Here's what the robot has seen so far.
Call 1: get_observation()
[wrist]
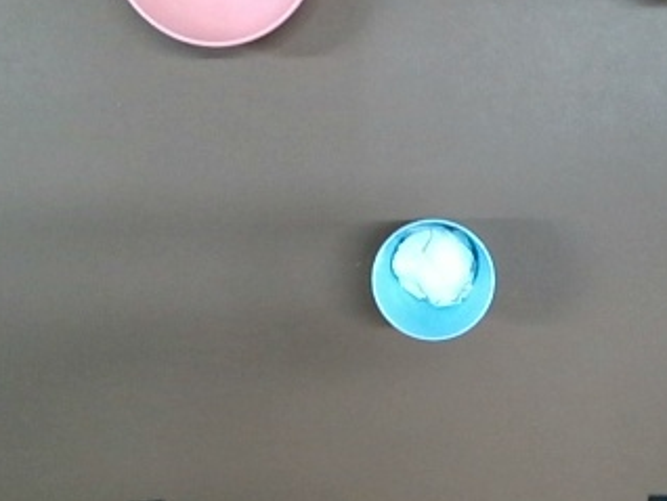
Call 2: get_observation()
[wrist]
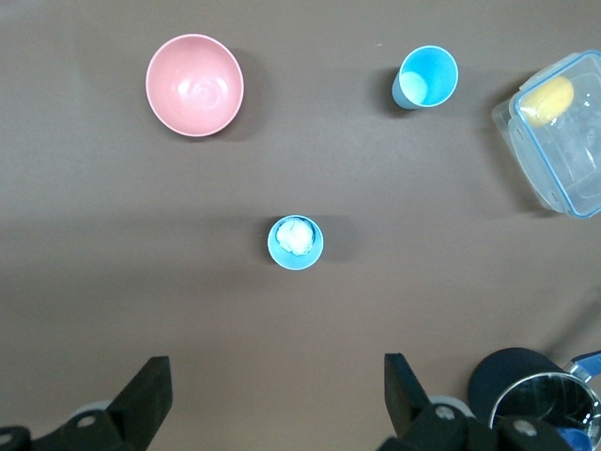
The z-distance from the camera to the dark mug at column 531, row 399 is 22.3 inches.
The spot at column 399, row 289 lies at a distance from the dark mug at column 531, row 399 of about 10.4 inches.
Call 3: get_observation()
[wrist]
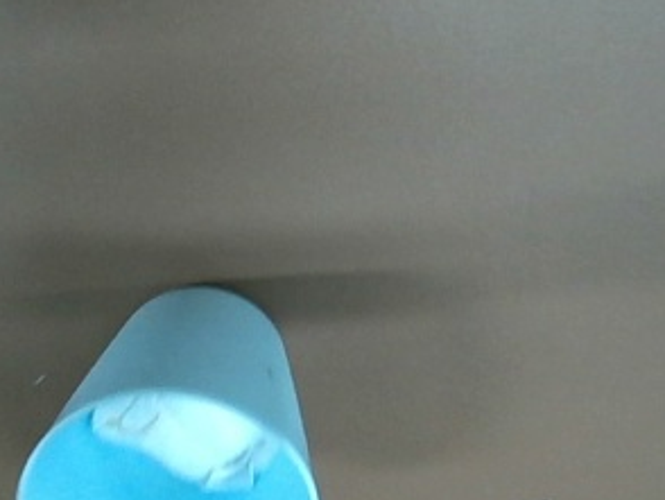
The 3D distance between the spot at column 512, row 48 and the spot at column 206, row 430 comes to 6.1 inches.
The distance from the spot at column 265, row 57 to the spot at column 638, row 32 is 4.4 inches.
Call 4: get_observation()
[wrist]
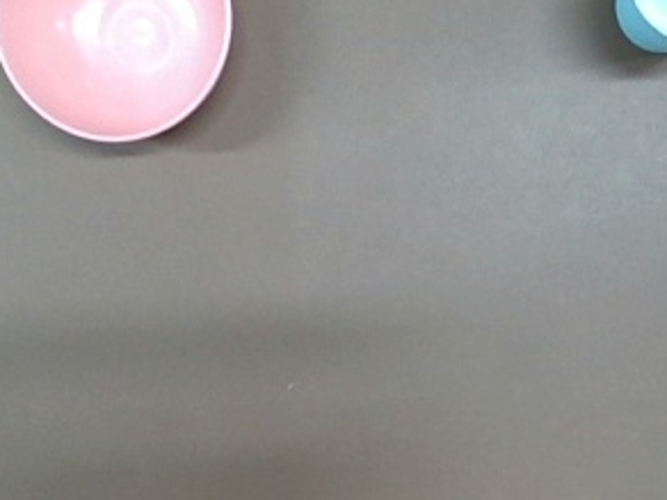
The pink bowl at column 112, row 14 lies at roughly 21.5 inches from the camera.
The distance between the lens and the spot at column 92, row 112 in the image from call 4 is 21.1 inches.
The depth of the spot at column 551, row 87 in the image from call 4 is 21.0 inches.
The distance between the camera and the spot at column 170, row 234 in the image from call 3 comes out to 11.1 inches.
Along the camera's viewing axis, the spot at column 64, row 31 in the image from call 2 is 20.9 inches out.
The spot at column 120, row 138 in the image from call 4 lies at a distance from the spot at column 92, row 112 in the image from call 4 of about 1.2 inches.
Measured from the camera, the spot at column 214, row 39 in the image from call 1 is 21.3 inches away.
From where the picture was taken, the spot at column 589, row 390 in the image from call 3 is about 12.1 inches away.
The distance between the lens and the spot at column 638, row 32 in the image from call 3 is 10.2 inches.
